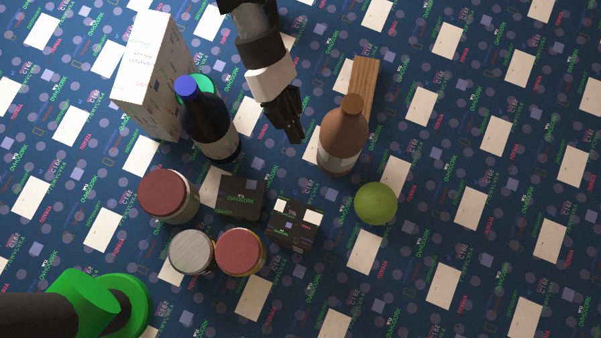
The distance of the box near 153,74 from the point at 576,119 is about 0.805 meters.
The distance of the jar near 240,252 from the bottle near 207,121 is about 0.217 meters.
The distance of the point at 545,160 from the point at 465,240 is about 0.228 meters.
